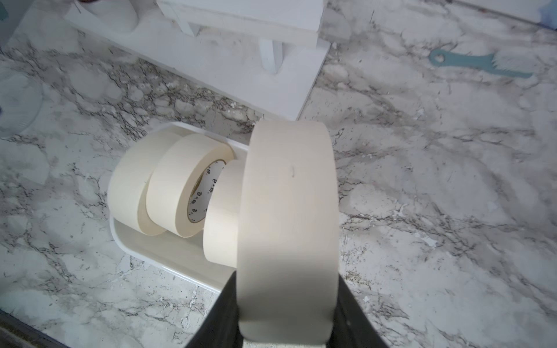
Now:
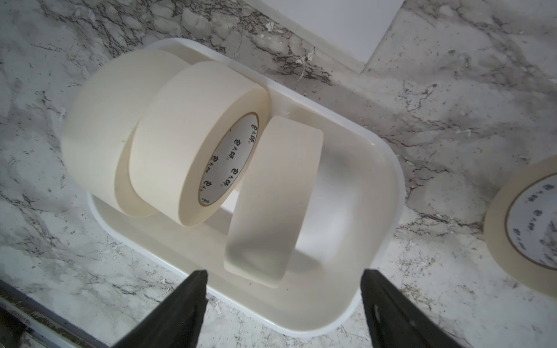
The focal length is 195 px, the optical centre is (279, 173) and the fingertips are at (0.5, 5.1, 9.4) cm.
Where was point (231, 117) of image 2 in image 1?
[205, 163]
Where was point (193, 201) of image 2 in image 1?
[185, 218]
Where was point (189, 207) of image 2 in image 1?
[182, 223]
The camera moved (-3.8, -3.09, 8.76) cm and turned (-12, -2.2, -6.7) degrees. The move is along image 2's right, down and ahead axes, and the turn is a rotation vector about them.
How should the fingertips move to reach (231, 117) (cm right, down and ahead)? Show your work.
In image 1: (205, 163)
Lens distortion: small
With the camera's turn undone = (205, 163) rotated by (12, 2.2, 6.7) degrees = (215, 113)
Parallax in x = 215 - 231 = -16 px
Pixels from centre = 215 - 279 = -64 px
Depth = (focal length * move right - pixels from centre * move ahead) / parallax = (195 * (-3.8) - (-64) * 8.76) / (-16) = (-741 - (-560.64)) / (-16) = -180.36 / (-16) = 11.3 cm
Right of the camera ~ -2.7 cm
Down from the camera ~ -3.0 cm
Offset = (right, down, depth) - fingertips = (-2.7, -3.0, 11.3) - (0.5, 5.1, 9.4) = (-3.2, -8.1, 1.9) cm
Would closing now pinch that exact spot? no
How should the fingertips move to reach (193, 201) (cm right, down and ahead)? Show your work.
In image 1: (185, 218)
Lens distortion: small, but non-square pixels can throw off triangulation
Depth by eye ~ 12.6 cm
Right of the camera = (x - centre x) * depth / focal length = (193 - 279) * 12.6 / 195 = -5.6 cm
Down from the camera = (y - centre y) * depth / focal length = (201 - 173) * 12.6 / 195 = 1.8 cm
Offset = (right, down, depth) - fingertips = (-5.6, 1.8, 12.6) - (0.5, 5.1, 9.4) = (-6.1, -3.3, 3.2) cm
Would closing now pinch that exact spot? no
